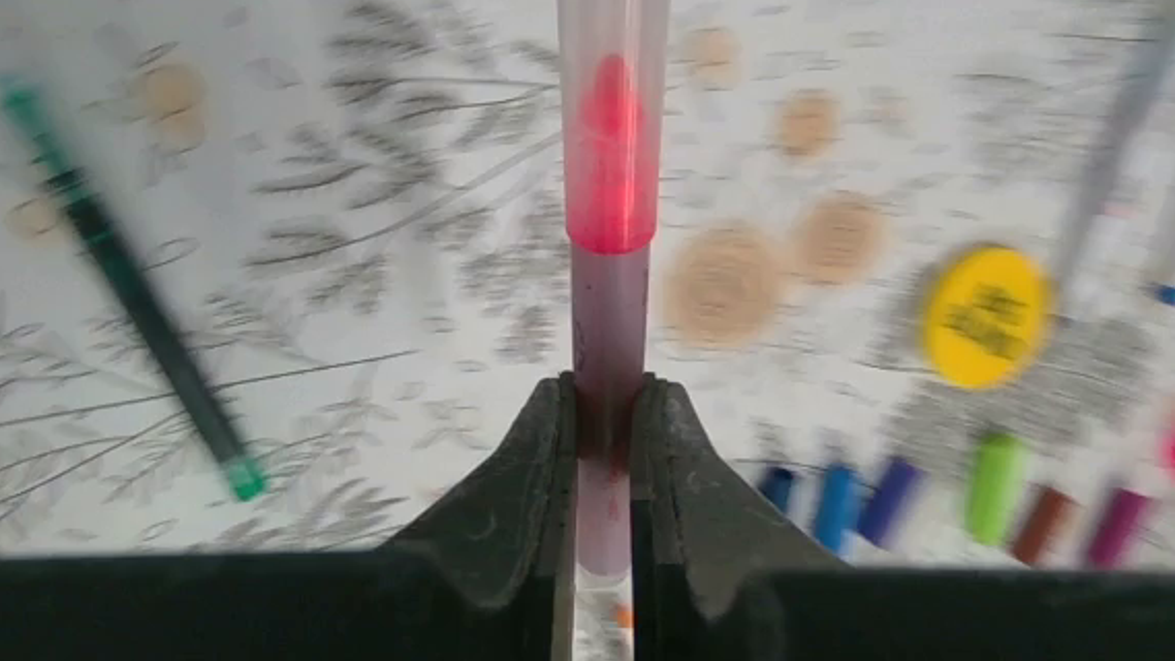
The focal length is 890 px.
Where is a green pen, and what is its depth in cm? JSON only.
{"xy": [21, 93], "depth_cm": 19.5}
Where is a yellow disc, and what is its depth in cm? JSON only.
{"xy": [988, 317], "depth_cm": 29.7}
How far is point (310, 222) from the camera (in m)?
0.223
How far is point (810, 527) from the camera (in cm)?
30.2
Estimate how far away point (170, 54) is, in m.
0.202
